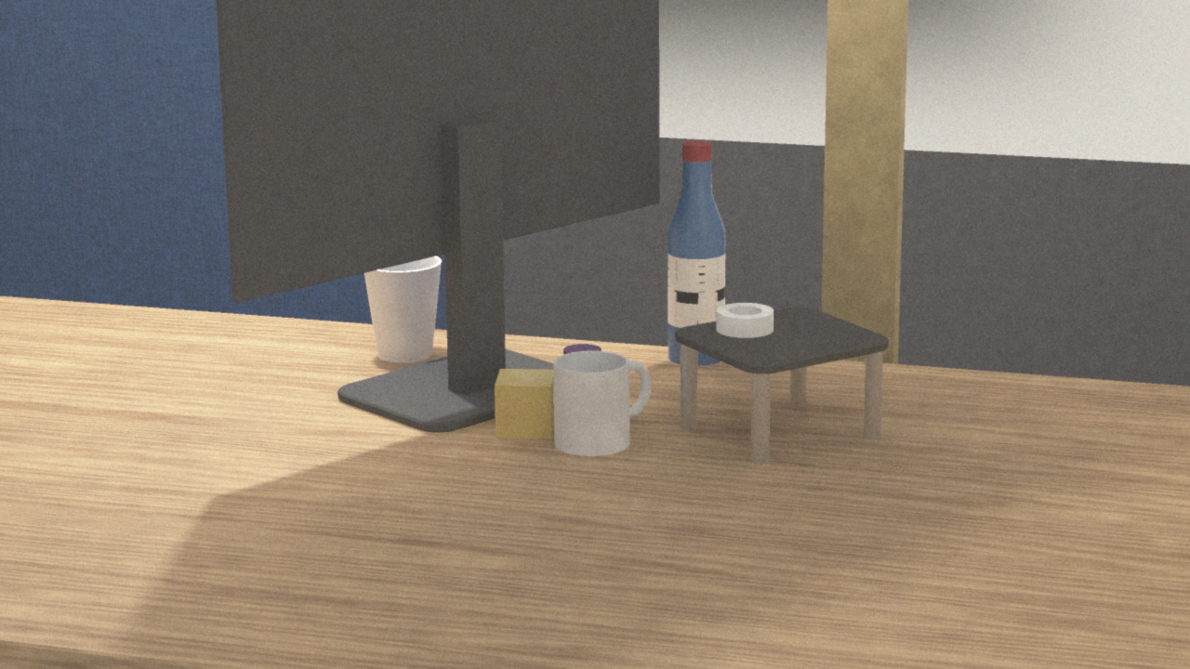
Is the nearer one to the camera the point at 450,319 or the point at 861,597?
the point at 861,597

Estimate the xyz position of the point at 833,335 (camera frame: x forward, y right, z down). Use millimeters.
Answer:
(2228, 225, 1)

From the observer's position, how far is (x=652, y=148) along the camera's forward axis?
2497mm

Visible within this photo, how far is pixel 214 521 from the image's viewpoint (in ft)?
6.701

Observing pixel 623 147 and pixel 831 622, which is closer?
pixel 831 622

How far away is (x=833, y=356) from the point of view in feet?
7.135

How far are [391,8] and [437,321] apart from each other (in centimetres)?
192.8

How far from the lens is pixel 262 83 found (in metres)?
2.129

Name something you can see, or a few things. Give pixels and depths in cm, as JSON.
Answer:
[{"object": "bottle", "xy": [694, 251], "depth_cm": 243.0}, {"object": "cup", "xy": [404, 309], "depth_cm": 246.0}]

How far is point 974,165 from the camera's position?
6.633 metres

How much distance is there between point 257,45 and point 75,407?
459mm

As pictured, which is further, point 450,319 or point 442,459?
point 450,319

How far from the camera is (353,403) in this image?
2341 millimetres

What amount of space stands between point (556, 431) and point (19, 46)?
7.543ft

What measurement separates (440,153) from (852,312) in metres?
1.705

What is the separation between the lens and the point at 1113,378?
4.735 meters

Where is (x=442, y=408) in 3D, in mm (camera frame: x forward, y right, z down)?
(2305, -149, 72)

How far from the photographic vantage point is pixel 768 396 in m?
2.155
